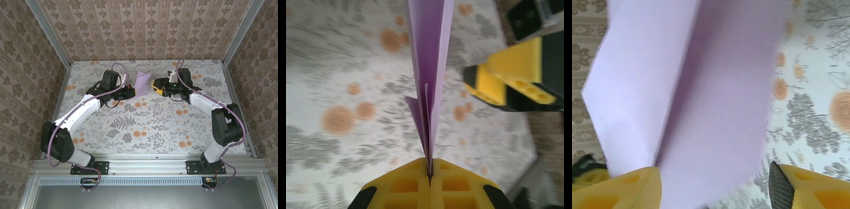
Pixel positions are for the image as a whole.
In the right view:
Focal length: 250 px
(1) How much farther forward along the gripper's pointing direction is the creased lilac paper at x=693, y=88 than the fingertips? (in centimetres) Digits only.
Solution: 5.5
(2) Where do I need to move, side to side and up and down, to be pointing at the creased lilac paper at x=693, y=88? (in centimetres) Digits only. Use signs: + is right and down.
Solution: -1.2, -1.0
